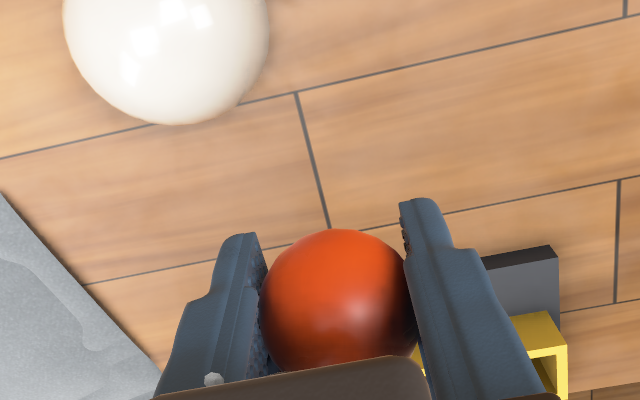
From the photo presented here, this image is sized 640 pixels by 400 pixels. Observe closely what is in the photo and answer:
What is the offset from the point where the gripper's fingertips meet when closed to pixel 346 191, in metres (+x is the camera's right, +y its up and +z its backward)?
(0.010, 0.022, -0.143)

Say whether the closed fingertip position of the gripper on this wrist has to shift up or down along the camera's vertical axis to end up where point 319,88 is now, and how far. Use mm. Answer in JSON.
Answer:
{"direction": "up", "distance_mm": 75}

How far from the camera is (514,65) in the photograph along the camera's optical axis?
0.27m

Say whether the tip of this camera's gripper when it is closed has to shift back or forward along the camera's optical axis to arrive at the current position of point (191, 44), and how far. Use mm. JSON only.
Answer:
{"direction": "forward", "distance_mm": 64}

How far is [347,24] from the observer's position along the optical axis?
0.850ft

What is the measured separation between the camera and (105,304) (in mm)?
337

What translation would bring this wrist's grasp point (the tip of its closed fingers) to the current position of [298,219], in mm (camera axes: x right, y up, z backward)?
(-17, 5, -152)

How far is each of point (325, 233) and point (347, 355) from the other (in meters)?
0.03

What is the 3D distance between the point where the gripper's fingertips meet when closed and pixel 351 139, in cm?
13.9

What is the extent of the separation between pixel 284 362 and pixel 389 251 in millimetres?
38

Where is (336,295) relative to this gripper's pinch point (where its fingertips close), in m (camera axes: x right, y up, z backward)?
(-0.001, -0.005, 0.037)

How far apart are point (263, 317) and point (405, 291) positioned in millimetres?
36

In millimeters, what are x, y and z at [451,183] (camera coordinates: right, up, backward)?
(75, 9, -299)

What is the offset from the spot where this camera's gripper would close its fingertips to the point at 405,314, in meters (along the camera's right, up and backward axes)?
(0.016, -0.011, 0.032)

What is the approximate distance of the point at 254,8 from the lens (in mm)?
243

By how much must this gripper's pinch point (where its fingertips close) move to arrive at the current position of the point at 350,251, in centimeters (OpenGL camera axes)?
(0.3, 0.4, 2.9)

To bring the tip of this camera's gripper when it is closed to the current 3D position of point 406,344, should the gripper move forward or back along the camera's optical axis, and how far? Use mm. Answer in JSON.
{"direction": "back", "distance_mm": 30}

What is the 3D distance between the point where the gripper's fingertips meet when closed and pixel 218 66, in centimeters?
11.8

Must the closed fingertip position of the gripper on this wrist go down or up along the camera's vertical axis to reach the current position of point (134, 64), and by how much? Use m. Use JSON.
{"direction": "up", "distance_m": 0.073}

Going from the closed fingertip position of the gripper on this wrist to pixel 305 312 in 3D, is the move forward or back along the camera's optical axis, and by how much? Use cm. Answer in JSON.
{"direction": "back", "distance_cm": 3.6}
